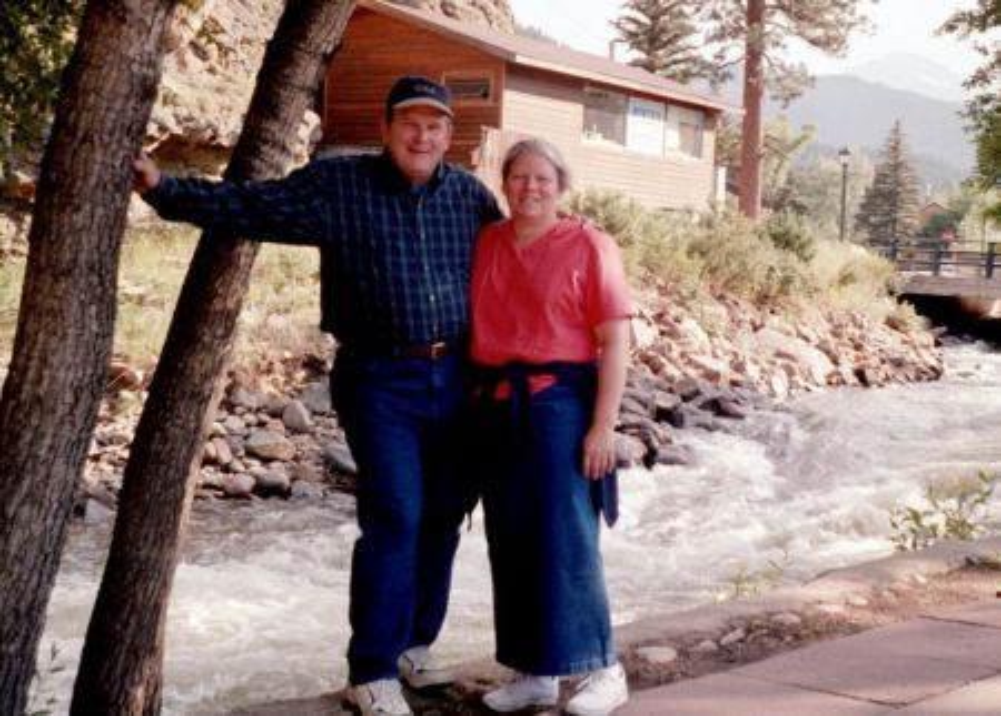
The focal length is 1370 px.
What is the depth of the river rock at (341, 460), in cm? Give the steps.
Edge pixels: (323, 458), (353, 458)
Physical size ~ 25.8 cm
Size in the image = 353 - 323 = 30 px
Distance = focal length * physical size / size in the image = 1370 * 25.8 / 30 = 1178.2 cm
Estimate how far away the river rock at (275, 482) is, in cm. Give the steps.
Edge pixels: (254, 482), (292, 482)
Physical size ~ 30.6 cm
Size in the image = 292 - 254 = 38 px
Distance = focal length * physical size / size in the image = 1370 * 30.6 / 38 = 1103.2 cm
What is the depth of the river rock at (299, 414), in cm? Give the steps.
Edge pixels: (298, 400), (298, 432)
Physical size ~ 29.9 cm
Size in the image = 432 - 400 = 32 px
Distance = focal length * physical size / size in the image = 1370 * 29.9 / 32 = 1280.1 cm
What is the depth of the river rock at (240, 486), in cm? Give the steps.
Edge pixels: (221, 485), (255, 485)
Physical size ~ 27.4 cm
Size in the image = 255 - 221 = 34 px
Distance = focal length * physical size / size in the image = 1370 * 27.4 / 34 = 1104.1 cm
